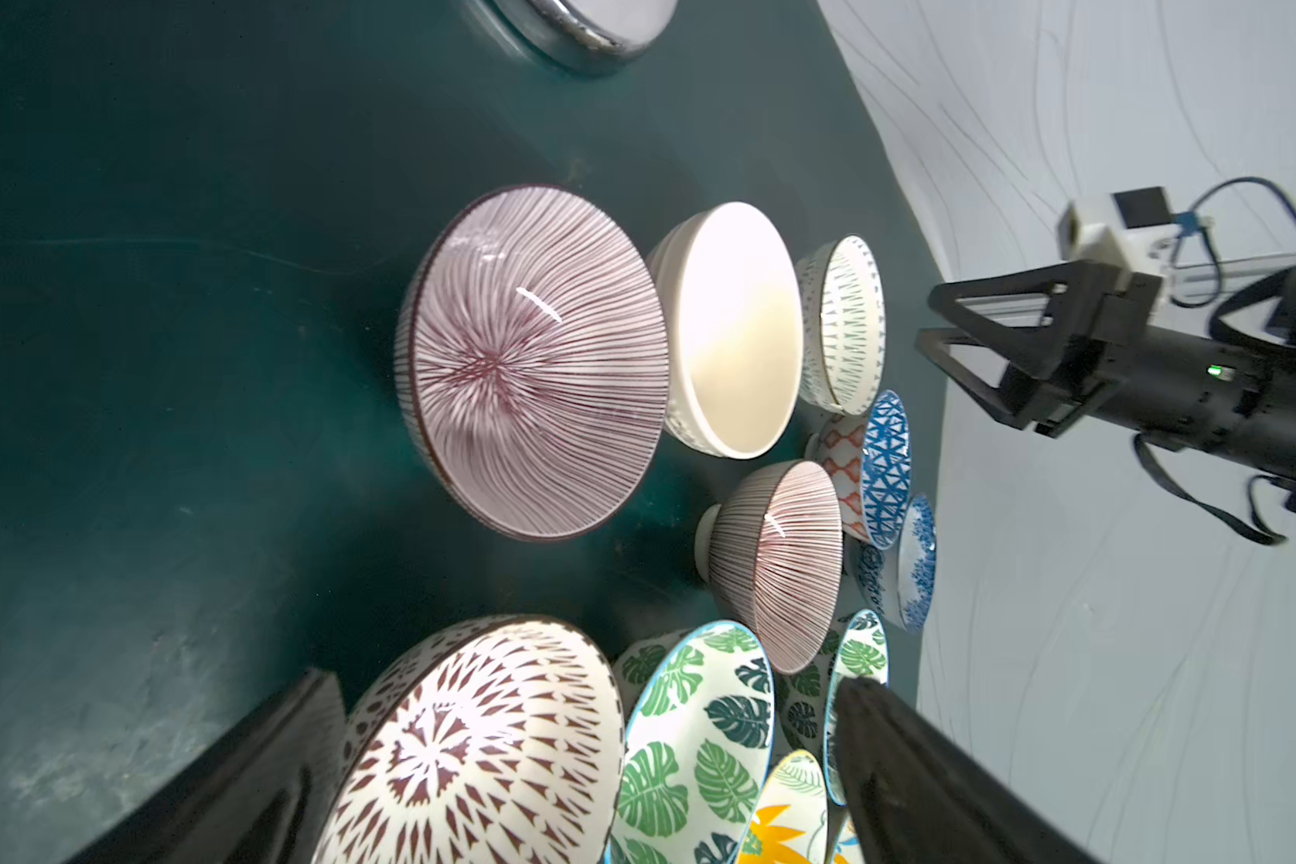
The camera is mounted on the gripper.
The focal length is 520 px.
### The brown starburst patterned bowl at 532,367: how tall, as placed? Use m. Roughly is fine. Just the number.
0.05

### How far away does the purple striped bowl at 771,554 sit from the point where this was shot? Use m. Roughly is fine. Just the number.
0.32

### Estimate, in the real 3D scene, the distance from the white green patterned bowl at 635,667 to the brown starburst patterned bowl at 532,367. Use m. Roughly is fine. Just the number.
0.13

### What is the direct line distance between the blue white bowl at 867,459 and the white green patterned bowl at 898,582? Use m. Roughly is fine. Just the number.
0.12

